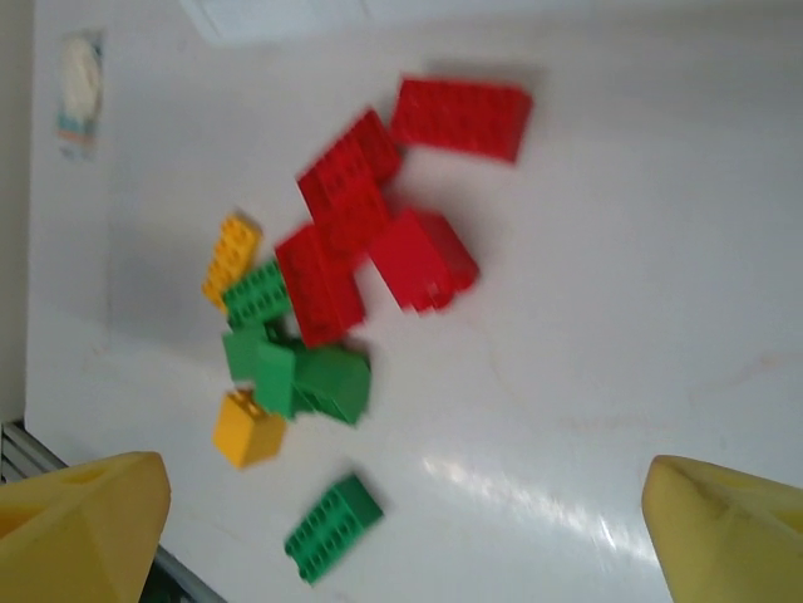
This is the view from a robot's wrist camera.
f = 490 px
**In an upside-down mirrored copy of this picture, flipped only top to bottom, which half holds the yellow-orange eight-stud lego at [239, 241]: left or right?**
left

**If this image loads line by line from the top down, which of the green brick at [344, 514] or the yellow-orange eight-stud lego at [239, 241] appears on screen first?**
the yellow-orange eight-stud lego

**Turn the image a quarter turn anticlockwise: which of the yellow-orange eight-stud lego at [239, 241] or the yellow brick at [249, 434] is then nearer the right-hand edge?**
the yellow brick

